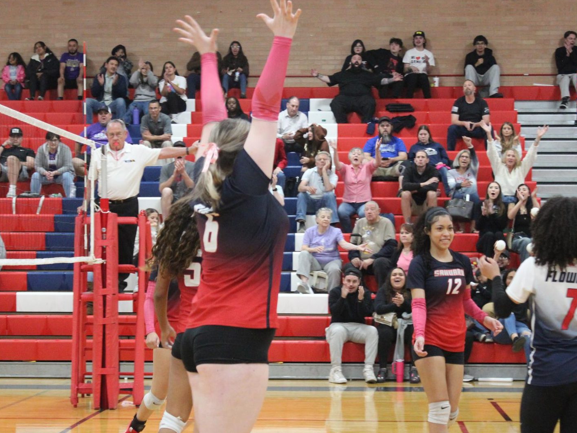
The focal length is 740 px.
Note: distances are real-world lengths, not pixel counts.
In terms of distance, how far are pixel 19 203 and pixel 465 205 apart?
674 centimetres

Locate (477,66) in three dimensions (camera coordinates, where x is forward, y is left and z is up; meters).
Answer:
(15.86, -4.06, 3.21)

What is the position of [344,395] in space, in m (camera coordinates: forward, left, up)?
(8.84, -0.67, -2.13)

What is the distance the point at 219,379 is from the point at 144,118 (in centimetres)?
1152

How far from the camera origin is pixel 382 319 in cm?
998

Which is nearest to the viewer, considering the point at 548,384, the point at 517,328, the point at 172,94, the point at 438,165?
the point at 548,384

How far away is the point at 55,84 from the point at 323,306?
9.10 meters

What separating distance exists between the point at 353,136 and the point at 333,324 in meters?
5.39

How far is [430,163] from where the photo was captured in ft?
40.9

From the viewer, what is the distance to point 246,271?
2866 millimetres

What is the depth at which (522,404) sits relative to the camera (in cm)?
373

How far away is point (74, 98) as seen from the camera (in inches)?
650

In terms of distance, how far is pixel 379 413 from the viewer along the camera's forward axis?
307 inches

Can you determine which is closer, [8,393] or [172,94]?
[8,393]

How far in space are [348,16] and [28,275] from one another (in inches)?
374

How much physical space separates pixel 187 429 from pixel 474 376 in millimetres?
4156

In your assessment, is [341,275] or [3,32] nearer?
[341,275]

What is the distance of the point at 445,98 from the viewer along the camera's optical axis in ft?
52.3

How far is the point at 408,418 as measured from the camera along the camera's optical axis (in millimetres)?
7536

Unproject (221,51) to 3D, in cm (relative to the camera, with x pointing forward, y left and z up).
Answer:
(1696, 154, 376)

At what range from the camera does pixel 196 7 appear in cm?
1715

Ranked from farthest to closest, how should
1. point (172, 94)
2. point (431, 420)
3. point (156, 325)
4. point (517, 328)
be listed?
point (172, 94) → point (517, 328) → point (156, 325) → point (431, 420)
